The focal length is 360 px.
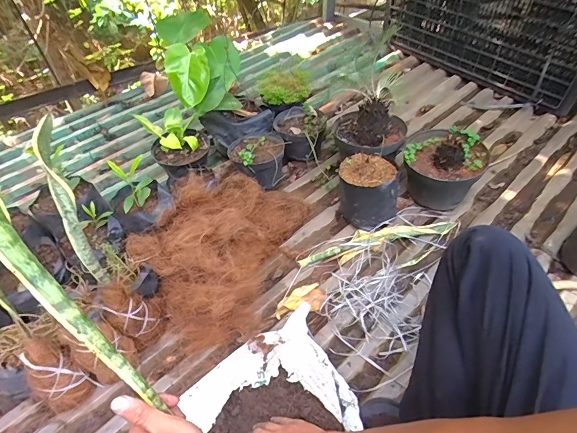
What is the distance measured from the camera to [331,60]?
1.731 metres

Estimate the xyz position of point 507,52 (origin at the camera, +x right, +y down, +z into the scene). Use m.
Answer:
(0.873, -0.653, 1.453)

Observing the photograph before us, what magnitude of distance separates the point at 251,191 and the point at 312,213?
0.197 meters

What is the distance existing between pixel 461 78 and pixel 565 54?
1.124 feet

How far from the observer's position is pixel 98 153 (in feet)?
4.335

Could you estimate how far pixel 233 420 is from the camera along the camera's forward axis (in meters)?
0.677

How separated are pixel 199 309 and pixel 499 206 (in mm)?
865

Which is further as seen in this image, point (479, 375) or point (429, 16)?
point (429, 16)

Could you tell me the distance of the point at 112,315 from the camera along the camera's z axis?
0.768 meters

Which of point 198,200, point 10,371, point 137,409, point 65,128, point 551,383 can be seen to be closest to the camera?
point 137,409

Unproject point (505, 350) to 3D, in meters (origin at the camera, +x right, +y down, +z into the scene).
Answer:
(0.282, 0.174, 0.473)

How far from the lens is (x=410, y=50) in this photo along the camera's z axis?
1701 millimetres

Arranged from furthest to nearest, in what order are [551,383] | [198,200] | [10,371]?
[198,200]
[10,371]
[551,383]

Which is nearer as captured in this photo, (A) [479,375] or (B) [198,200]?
(A) [479,375]

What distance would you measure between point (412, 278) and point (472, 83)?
1.028 meters

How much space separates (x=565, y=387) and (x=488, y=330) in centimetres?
9.9

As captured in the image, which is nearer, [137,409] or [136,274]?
[137,409]

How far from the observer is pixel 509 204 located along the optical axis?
1032mm

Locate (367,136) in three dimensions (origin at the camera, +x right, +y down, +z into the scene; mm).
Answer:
(226, -228, 1046)

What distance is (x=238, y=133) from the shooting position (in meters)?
1.196

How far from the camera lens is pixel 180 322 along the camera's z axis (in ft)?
2.760

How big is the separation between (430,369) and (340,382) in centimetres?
23.9

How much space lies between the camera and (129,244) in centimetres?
86.7
